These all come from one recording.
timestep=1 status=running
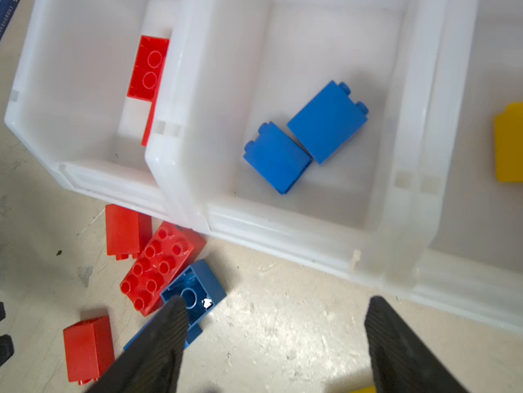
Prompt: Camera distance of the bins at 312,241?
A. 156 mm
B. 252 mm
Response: A

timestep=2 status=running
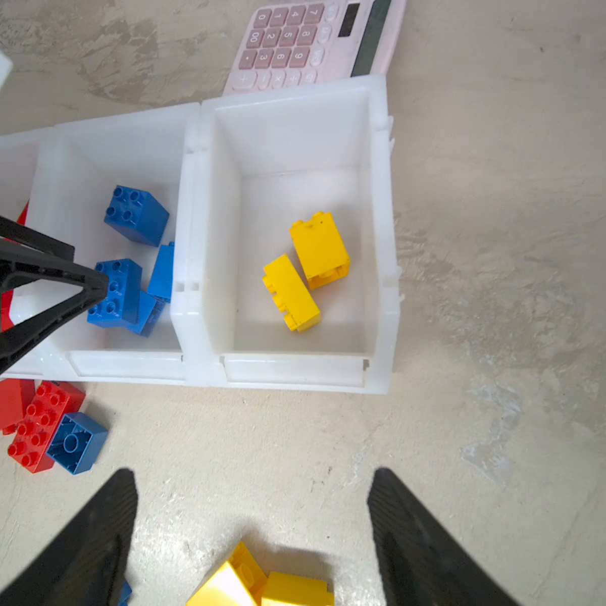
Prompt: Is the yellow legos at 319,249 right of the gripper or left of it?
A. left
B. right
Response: B

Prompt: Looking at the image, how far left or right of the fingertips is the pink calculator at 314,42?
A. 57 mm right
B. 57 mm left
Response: A

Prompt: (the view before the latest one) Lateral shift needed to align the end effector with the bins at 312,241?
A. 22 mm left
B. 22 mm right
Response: B

